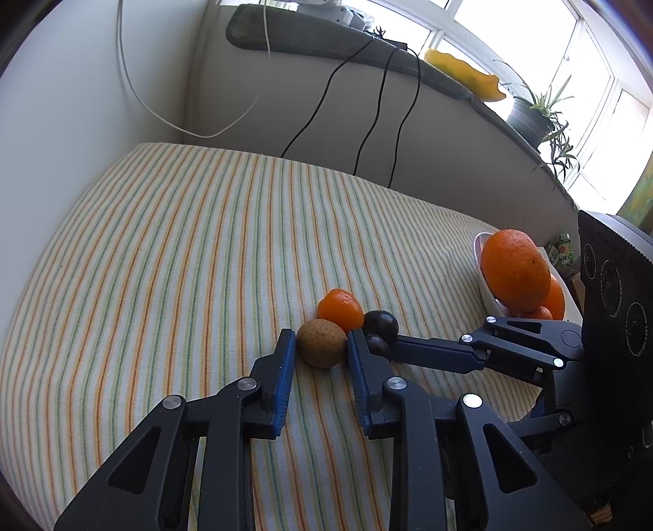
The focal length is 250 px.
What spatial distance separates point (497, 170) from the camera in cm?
45.5

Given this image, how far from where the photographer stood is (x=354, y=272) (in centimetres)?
18.4

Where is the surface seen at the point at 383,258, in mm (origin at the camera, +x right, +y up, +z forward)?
(50, 11, 202)

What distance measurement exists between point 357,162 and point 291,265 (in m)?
0.334

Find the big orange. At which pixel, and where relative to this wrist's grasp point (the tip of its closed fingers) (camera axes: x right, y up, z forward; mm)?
[515,269], offset (145, 37, 17)

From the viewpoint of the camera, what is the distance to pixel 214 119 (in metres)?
0.333

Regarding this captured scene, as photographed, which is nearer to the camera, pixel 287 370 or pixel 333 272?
pixel 287 370

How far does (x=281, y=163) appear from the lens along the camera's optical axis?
0.248m

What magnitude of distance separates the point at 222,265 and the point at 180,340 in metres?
0.055

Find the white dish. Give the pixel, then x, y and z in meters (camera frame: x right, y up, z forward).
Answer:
[485,281], at (0.137, -0.008, 0.179)

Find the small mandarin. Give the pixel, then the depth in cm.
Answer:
(339, 309), 13.7 cm

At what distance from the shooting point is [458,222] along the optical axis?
1.049 feet

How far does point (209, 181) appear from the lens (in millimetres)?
195

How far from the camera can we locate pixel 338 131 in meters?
0.371

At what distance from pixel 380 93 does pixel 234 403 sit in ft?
1.407

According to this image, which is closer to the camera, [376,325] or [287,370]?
[287,370]

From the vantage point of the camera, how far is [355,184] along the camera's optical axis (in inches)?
10.48

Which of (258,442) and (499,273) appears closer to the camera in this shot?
(258,442)

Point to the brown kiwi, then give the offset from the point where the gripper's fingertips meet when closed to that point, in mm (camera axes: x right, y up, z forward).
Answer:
(320,343), offset (0, 0, -12)

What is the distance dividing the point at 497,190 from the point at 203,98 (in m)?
0.674

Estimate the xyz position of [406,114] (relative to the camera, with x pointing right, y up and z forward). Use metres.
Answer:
(0.145, 0.271, 0.354)
